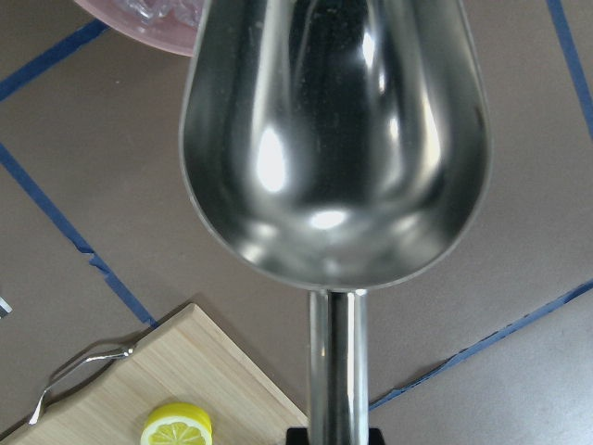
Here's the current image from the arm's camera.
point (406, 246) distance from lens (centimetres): 12.7
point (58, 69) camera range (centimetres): 29.1
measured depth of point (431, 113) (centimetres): 13.0
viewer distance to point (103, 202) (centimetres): 32.5
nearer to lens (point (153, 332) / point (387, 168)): point (387, 168)
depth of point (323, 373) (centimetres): 11.1
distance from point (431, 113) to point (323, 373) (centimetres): 8.2
